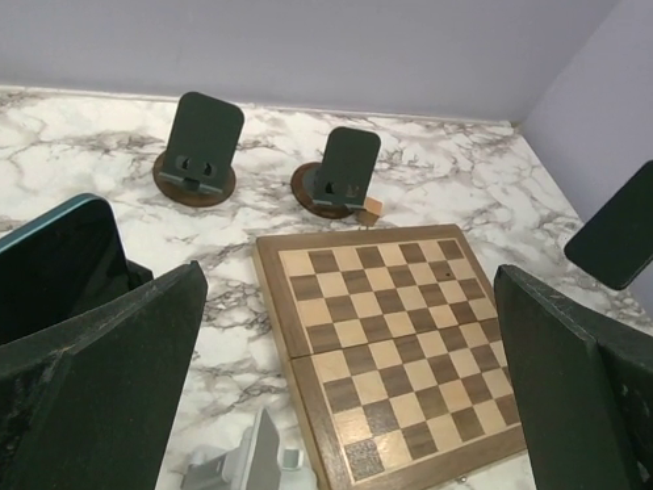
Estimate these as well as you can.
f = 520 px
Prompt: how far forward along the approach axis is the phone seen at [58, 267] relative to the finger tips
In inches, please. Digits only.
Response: 1.7

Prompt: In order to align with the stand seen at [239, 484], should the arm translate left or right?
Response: left

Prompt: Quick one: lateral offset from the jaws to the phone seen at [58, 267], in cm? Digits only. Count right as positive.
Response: -13.0

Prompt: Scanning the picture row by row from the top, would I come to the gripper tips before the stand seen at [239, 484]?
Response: yes

